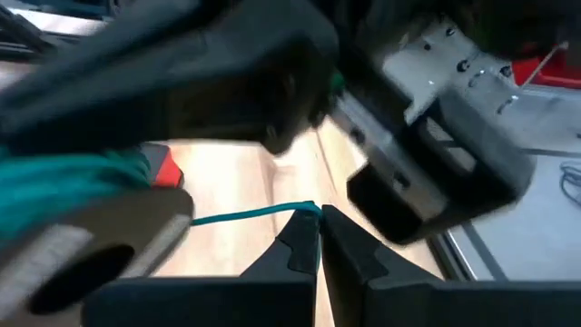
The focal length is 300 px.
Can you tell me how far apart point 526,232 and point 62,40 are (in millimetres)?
1969

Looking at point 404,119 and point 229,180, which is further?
point 229,180

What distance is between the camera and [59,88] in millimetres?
72

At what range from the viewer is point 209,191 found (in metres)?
0.340

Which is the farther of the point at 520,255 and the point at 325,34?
the point at 520,255

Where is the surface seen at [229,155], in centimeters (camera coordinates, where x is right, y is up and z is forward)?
(-8.2, 1.3, 38.7)

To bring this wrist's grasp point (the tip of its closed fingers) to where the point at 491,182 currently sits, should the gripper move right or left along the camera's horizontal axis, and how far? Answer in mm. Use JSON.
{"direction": "right", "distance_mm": 42}

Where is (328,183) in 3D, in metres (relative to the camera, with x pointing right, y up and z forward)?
(0.048, -0.023, 0.389)

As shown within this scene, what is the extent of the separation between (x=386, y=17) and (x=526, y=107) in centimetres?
335.1

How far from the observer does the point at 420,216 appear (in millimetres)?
100

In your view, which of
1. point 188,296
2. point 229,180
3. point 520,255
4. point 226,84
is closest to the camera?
point 188,296

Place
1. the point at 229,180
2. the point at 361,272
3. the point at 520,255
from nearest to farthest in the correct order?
the point at 361,272
the point at 229,180
the point at 520,255

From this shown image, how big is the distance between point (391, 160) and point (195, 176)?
11.59 inches

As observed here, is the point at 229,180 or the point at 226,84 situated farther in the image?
the point at 229,180

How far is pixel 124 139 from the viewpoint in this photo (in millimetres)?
87

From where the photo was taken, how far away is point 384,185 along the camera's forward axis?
0.384 ft

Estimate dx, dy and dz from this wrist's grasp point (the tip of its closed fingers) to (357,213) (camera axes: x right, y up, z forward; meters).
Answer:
(0.069, -0.040, 0.250)

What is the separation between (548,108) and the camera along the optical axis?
2.753m

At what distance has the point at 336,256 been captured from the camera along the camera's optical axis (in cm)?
8.0

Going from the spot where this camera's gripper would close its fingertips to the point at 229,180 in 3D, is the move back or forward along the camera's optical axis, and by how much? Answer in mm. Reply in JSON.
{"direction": "forward", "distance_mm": 249}

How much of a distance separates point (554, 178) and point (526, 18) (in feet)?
8.010

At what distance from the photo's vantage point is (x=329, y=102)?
0.102 m

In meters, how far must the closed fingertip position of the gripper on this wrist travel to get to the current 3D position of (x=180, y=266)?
0.212

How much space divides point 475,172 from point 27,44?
1.860ft

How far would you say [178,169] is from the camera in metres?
0.346

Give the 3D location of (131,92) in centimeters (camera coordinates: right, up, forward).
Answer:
(-4.2, 1.9, 7.6)
